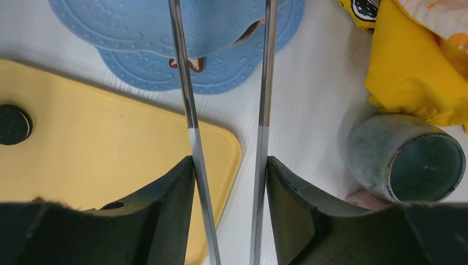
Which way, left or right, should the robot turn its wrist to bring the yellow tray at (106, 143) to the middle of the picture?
left

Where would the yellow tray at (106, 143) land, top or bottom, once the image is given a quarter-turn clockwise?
top

